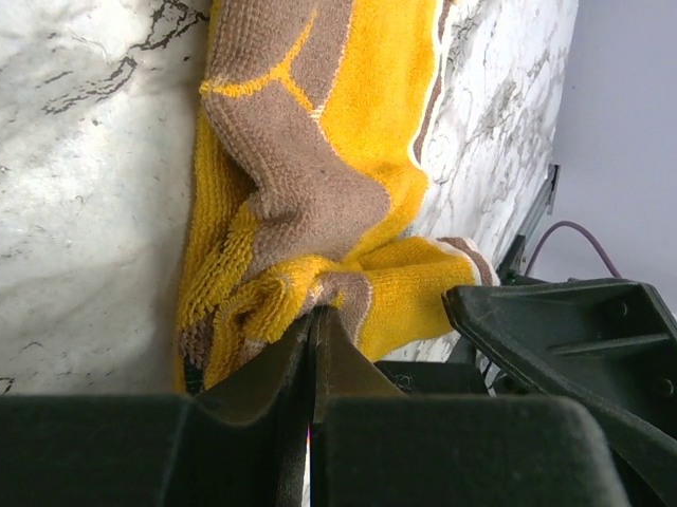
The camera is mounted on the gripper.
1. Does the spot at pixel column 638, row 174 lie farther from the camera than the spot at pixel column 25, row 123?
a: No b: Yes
b
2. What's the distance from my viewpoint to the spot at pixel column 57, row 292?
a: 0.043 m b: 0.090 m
b
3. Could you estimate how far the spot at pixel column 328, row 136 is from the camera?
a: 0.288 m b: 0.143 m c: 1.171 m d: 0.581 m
b
